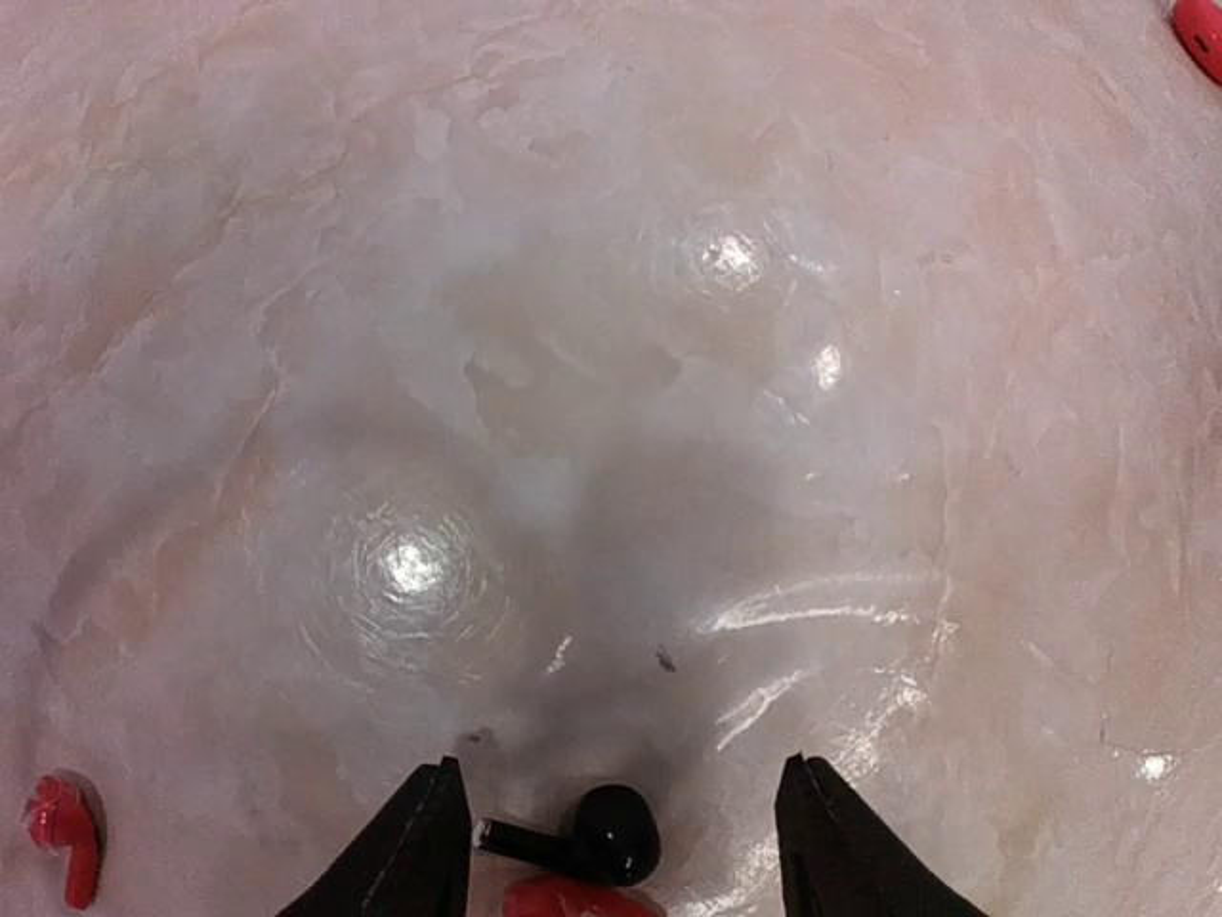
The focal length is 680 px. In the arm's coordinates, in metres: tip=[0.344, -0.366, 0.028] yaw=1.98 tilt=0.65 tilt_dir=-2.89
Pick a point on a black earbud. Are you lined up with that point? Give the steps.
Black earbud: at (613, 849)
Going straight down, the gripper lands at: (609, 762)
Offset right in the image ≈ 0.000 m
Offset up in the image ≈ -0.013 m
Image right, in the arm's axes = (cos(yaw), sin(yaw)) = (cos(1.98), sin(1.98)) = (-0.398, 0.917)
Image up, in the arm's axes = (-sin(yaw), cos(yaw)) = (-0.917, -0.398)
Move = offset right * image right + offset up * image up = 0.000 * (-0.398, 0.917) + (-0.013) * (-0.917, -0.398) = (0.012, 0.005) m
New position = tip + move = (0.344, -0.366) + (0.012, 0.005) = (0.356, -0.361) m
Length of the move = sqrt(0.012^2 + 0.005^2) = 0.013 m
Lined up (within 0.02 m)? 0.013 < 0.02, so yes
